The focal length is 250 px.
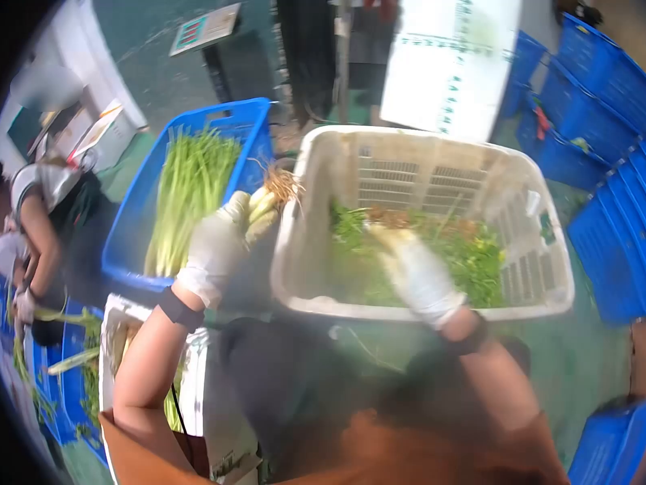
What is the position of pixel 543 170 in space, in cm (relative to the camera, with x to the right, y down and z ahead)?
(98.4, -33.8, 75.5)

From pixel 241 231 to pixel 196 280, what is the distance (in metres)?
0.077

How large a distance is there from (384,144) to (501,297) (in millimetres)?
611

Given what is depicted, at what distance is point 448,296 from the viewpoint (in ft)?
0.879

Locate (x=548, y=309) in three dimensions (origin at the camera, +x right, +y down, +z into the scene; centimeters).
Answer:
(45.9, 14.2, 33.9)

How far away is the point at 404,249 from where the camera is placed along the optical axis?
0.295 m

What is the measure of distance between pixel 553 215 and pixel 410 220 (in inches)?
20.45

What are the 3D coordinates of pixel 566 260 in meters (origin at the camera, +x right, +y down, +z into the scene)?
(0.563, 0.043, 0.367)

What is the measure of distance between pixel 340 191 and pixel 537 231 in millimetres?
625

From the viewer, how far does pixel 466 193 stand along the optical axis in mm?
736

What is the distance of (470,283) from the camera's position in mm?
665

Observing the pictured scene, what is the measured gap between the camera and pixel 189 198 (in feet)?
2.030

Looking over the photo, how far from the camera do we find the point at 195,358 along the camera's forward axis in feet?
1.343

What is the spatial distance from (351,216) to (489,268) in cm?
50.9

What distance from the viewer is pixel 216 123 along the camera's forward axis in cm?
73.0

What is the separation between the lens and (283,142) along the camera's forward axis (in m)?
1.145

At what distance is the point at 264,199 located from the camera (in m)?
0.282
